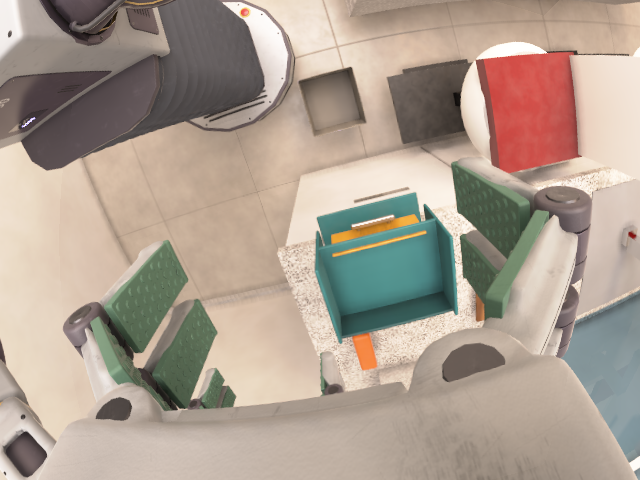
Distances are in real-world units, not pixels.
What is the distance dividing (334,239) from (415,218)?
0.610 ft

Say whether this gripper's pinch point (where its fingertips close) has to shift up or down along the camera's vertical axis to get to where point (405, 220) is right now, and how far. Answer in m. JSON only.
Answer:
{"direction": "up", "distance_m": 0.050}

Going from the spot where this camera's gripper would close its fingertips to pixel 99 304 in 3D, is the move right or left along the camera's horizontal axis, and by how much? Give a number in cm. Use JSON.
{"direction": "left", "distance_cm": 6.8}

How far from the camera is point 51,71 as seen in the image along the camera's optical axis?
0.23m

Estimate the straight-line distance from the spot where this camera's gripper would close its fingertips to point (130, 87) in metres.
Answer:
0.43

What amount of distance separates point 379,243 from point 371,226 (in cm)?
8.7

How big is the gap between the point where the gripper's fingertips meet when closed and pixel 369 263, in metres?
0.57

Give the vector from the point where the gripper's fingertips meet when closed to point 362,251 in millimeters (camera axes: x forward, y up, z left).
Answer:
(544, -16, -87)

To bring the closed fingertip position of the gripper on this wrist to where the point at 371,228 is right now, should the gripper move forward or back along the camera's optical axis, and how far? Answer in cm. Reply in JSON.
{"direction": "forward", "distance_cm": 60.0}

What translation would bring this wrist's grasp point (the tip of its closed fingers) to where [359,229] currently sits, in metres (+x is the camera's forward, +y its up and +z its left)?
(0.603, 0.031, -0.088)

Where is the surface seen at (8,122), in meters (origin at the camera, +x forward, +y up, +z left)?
(0.280, 0.155, 0.410)

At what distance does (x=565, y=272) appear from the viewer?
0.171 ft

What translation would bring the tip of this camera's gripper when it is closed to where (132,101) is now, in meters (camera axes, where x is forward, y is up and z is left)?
(0.264, 0.205, 0.268)

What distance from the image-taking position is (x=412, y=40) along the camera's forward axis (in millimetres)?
1373

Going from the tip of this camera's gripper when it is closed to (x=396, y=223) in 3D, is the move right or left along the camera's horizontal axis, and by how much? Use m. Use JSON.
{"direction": "right", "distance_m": 0.168}

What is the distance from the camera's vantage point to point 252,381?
133.1cm

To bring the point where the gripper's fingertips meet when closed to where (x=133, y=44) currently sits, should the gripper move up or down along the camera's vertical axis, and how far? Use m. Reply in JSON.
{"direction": "up", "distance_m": 0.238}

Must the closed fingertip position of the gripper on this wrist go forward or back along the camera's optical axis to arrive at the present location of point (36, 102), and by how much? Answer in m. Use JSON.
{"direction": "forward", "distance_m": 0.156}

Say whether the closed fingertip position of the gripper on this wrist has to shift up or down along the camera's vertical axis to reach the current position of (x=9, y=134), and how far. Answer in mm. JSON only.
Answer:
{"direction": "up", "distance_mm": 166}

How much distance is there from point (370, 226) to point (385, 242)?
0.09m
